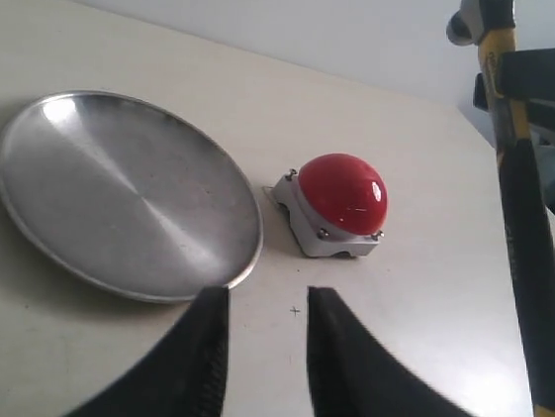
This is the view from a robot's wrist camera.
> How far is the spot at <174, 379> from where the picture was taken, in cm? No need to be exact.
8 centimeters.
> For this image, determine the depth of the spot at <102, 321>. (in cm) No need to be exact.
29 centimeters.
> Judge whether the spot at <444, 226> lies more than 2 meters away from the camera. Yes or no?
No.
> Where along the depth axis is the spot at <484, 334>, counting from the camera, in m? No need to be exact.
0.51 meters.
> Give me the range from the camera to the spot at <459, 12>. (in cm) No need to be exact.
33 centimeters.
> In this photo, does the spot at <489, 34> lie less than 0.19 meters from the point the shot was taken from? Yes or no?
No.
